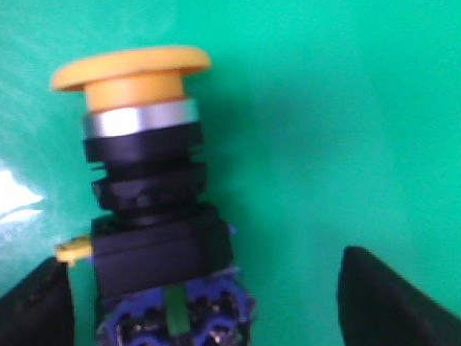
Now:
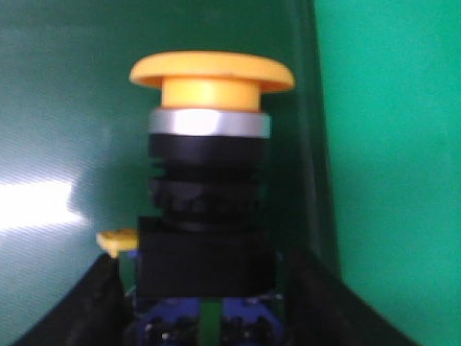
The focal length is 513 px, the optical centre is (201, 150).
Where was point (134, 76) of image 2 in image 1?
moved
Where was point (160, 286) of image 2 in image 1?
moved
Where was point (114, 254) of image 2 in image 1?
on the gripper
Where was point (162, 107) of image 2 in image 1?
moved
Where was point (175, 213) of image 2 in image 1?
moved
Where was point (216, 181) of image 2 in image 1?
moved
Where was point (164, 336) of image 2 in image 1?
moved
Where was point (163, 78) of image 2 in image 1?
moved
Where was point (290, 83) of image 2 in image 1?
moved
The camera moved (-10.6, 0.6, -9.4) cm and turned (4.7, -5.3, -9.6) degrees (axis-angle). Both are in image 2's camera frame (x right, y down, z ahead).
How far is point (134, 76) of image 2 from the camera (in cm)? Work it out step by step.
In image 1: it moved, so can't triangulate
Depth by eye ≈ 11.4 cm
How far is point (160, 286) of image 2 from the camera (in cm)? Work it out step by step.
In image 1: it moved, so can't triangulate
Depth by eye ≈ 10.1 cm
